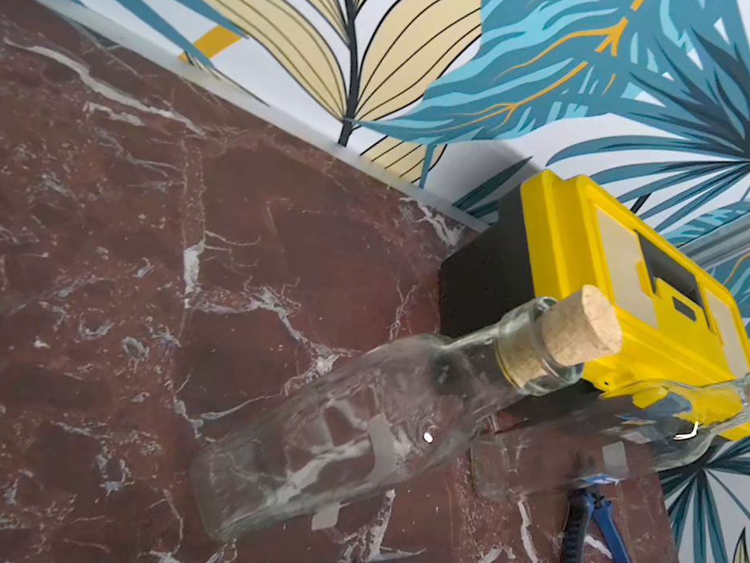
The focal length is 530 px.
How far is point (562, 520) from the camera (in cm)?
55.9
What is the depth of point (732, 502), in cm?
70.5
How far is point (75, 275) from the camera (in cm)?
33.0
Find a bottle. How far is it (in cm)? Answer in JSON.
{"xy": [389, 417], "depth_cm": 21.4}
